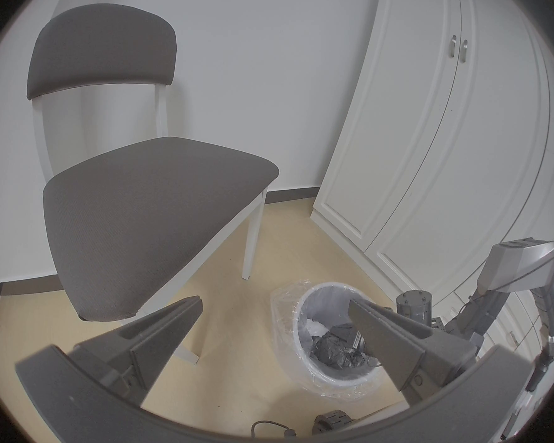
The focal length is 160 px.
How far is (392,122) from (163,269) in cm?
79.0

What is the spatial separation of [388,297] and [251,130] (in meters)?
1.022

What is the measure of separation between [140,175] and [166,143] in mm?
191

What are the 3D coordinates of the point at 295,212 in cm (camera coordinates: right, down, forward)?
(12.0, -5.8, 104.0)

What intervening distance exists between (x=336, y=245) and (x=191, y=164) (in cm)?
82.1

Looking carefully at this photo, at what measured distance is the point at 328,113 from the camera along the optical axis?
819 millimetres

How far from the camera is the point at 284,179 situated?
0.985m

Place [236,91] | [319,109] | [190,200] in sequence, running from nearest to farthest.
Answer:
[190,200], [236,91], [319,109]

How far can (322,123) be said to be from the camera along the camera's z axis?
84.5 centimetres

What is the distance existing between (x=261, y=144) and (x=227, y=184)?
2.027 ft

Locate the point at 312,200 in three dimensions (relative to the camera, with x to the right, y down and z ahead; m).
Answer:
(0.275, -0.158, 1.224)

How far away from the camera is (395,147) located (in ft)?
1.677

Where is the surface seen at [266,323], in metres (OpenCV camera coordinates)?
(-0.032, 0.334, 0.476)

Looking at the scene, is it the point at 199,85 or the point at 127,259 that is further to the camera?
the point at 199,85

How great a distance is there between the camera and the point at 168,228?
0.135 meters

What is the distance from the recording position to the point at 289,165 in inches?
36.65

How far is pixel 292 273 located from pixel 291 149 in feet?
2.152

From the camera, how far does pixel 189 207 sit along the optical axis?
0.541ft

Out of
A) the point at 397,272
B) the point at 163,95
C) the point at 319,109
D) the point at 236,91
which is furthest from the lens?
the point at 319,109

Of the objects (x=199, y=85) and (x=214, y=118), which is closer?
(x=199, y=85)

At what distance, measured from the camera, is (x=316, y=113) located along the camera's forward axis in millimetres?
780

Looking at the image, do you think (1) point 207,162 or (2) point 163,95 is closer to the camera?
(1) point 207,162

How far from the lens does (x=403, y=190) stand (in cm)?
52.9
